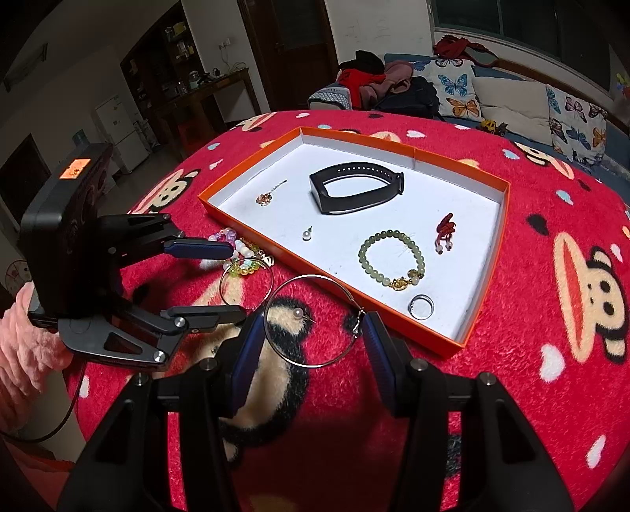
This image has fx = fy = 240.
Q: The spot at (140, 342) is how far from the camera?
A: 10.9 centimeters
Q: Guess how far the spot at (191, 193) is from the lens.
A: 33.8 centimeters
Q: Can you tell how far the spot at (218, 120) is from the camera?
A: 258.7 centimeters
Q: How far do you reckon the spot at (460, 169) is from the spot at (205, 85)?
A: 234.6 centimeters
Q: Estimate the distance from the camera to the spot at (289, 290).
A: 19.0 centimeters
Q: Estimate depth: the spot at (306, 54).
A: 166.5 centimeters
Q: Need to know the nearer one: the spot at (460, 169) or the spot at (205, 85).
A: the spot at (460, 169)
